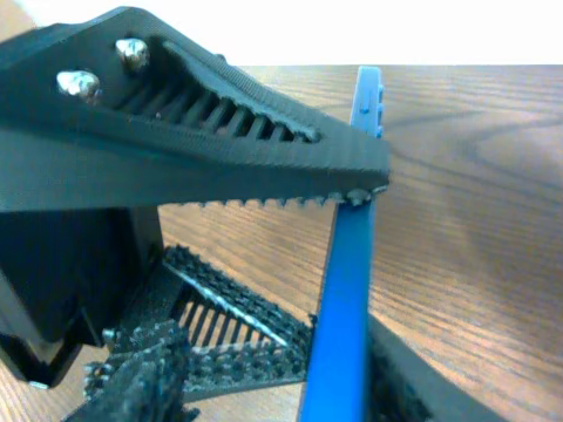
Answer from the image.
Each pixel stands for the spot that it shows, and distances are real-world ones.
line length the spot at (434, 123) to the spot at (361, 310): 36 cm
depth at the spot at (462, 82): 39 cm
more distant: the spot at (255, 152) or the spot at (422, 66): the spot at (422, 66)
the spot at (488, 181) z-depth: 33 cm
